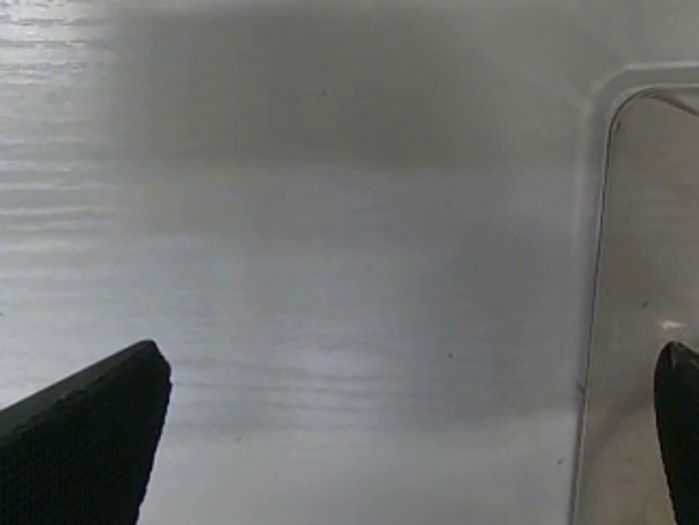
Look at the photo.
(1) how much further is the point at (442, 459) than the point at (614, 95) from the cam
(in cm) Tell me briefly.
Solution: Looks like 3.1 centimetres.
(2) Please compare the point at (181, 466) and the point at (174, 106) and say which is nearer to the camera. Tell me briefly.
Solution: The point at (174, 106), I think.
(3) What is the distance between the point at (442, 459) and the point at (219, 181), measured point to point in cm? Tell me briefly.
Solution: The distance is about 8.6 centimetres.
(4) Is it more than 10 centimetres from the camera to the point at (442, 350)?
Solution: Yes
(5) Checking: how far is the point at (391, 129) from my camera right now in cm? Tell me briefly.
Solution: 17.3 centimetres or so.
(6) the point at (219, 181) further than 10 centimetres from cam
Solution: Yes
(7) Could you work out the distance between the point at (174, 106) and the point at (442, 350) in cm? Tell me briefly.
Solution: 7.9 centimetres or so.
